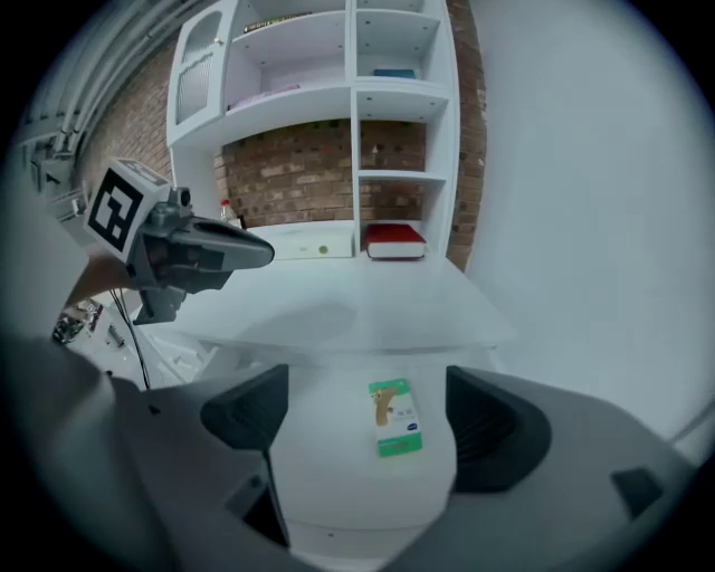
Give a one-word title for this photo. Grippers
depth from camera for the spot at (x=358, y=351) 0.238 m
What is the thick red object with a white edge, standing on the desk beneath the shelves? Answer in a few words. It looks like a thick red book
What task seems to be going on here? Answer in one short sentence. Two grippers are being used to handle a small packet at a white desk.
